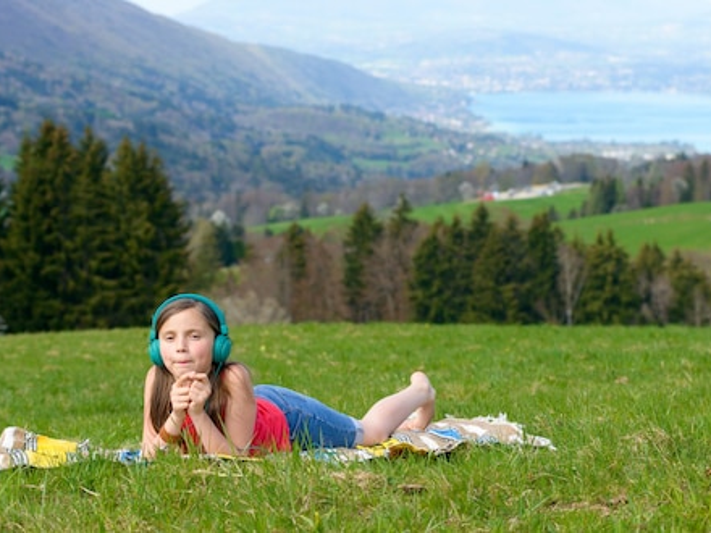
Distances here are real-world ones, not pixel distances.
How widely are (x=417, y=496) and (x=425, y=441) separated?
1734 mm

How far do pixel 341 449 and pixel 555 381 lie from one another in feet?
22.5

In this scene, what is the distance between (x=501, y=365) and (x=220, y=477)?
11.1 meters

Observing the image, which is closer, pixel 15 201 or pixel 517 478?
pixel 517 478

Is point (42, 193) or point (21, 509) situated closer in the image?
point (21, 509)

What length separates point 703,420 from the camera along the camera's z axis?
6.82 m

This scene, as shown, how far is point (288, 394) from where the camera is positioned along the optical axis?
24.1 feet

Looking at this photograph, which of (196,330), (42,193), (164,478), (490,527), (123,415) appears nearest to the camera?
(490,527)

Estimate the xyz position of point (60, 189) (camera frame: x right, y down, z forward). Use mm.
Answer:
(-16877, -4395, 60551)

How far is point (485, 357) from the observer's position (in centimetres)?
1777

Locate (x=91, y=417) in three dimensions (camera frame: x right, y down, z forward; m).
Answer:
(-3.01, 1.72, 12.04)

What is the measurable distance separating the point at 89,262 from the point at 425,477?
57.1 m

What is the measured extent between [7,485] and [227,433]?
1322 mm

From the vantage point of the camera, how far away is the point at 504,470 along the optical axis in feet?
17.7

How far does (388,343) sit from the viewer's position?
73.1ft

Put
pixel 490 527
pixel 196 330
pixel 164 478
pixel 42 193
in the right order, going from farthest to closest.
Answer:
pixel 42 193 > pixel 196 330 > pixel 164 478 > pixel 490 527

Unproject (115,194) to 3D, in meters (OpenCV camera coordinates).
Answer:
(-13.91, -4.17, 61.24)

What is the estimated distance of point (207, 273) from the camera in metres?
73.9

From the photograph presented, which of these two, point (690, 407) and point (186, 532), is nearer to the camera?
point (186, 532)

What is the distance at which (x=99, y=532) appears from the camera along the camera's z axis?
4.61 metres

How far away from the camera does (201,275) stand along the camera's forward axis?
70415 mm

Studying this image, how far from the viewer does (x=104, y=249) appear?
6170 centimetres

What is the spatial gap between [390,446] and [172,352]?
1.47 metres
